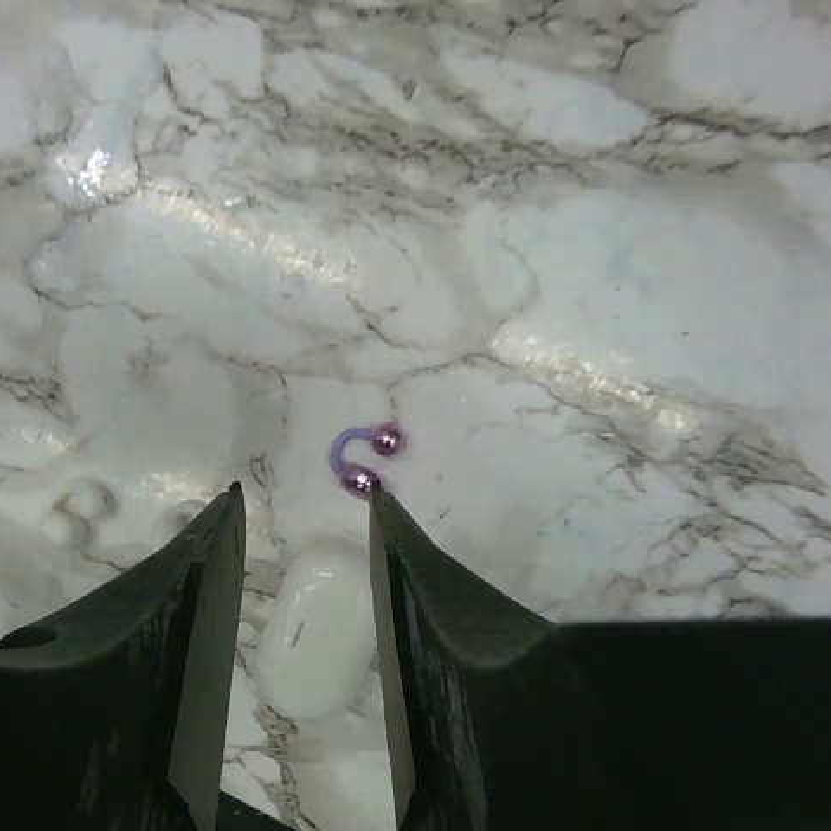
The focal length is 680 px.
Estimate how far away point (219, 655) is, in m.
0.119
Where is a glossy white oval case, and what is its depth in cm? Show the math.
Pixel: (315, 657)
Edges: (293, 719), (349, 551)
Apparent size = √((349 − 293)² + (719 − 551)²) = 177 px
Real size ≈ 6.3 cm
Depth = focal length × real size / apparent size = 680 × 6.3 / 177 = 24.2 cm
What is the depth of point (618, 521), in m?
0.248
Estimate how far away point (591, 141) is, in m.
0.242
